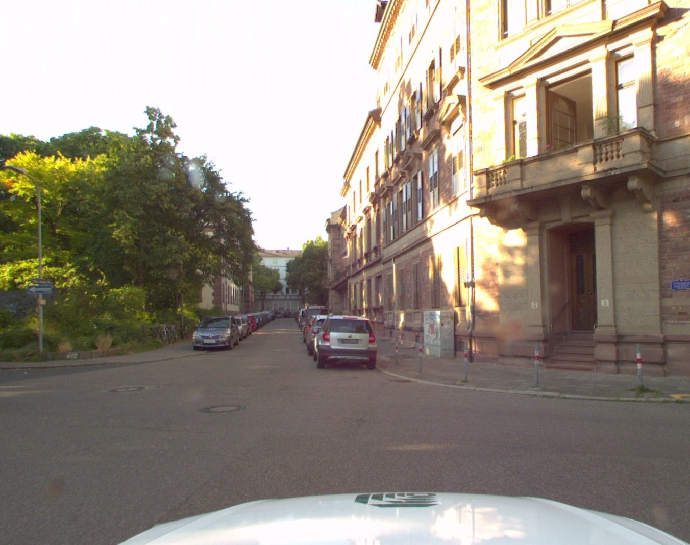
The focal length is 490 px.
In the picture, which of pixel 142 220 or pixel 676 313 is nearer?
pixel 676 313

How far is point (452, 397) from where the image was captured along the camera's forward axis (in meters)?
8.88

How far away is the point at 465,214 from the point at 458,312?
133 inches

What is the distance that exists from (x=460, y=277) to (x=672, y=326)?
685cm

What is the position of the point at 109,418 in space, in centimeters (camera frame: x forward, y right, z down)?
(791, -359, 225)

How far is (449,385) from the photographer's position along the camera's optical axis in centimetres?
1139

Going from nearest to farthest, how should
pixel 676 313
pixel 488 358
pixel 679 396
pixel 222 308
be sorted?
pixel 679 396, pixel 676 313, pixel 488 358, pixel 222 308

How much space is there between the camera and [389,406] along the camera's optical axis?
7.92 metres

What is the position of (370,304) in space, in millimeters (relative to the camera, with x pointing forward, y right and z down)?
(34825, 1991, 2254)

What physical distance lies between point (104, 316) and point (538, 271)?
796 inches

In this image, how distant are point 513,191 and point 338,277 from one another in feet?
146

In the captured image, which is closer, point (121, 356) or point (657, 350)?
point (657, 350)

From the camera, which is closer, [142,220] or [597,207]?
[597,207]

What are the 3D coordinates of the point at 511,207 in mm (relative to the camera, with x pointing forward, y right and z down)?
(13075, 4543, -1702)

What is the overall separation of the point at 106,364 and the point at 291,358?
6.61m

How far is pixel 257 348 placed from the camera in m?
24.6

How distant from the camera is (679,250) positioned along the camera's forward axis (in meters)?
10.8

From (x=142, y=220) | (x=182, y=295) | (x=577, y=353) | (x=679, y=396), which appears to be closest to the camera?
(x=679, y=396)

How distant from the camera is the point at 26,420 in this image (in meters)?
8.03

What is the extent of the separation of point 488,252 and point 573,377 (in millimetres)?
4828

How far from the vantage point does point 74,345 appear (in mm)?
20450

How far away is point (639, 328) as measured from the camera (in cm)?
1119

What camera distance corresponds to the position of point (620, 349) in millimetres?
11446
